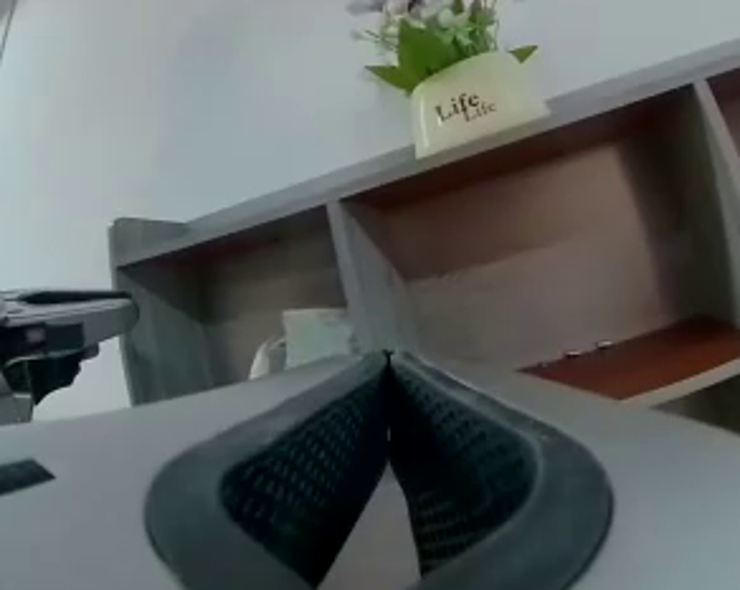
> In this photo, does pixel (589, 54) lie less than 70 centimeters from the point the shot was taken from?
Yes
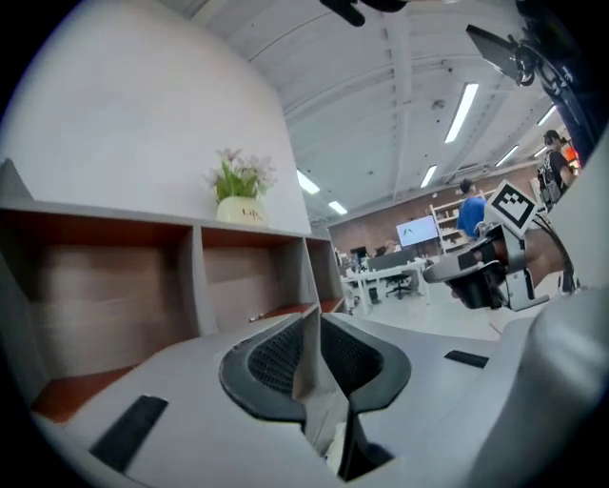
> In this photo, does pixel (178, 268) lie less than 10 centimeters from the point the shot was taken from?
No
